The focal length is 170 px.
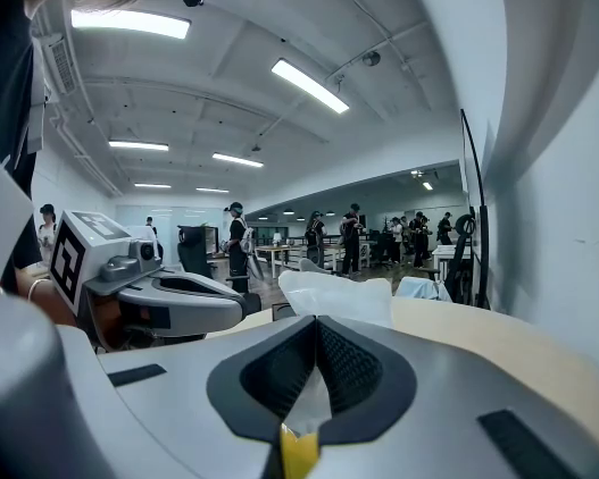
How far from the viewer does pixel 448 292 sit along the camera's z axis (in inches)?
39.64

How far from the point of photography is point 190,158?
4.60m

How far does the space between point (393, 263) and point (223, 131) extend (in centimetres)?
559.0

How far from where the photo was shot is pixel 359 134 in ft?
10.09

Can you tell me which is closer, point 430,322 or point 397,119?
point 430,322

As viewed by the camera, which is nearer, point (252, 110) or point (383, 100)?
point (383, 100)

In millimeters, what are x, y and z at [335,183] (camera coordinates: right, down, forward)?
(792, -1249, 3620)

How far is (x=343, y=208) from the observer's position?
4705mm

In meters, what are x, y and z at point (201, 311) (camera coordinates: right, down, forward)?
(-0.077, 0.057, 0.124)

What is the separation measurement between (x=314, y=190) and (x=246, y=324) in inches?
154.01

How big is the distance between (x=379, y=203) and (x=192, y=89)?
16.936ft

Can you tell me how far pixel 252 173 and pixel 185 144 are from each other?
7.070ft

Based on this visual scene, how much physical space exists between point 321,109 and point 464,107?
7.724ft

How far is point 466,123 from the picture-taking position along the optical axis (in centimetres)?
55.0

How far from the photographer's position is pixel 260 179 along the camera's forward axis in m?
5.18

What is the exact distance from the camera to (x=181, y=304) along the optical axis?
0.386ft

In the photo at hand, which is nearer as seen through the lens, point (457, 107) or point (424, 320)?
point (424, 320)

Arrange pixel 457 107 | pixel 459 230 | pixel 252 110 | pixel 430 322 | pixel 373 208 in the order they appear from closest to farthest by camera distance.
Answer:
pixel 430 322
pixel 459 230
pixel 457 107
pixel 252 110
pixel 373 208

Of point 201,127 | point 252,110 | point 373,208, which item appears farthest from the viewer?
point 373,208

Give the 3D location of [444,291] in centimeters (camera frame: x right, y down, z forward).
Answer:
(106.4, 40.7, 99.3)

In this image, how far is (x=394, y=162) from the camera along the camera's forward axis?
2.59 meters

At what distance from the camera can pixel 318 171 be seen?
402.6 cm

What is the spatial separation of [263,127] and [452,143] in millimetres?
3750
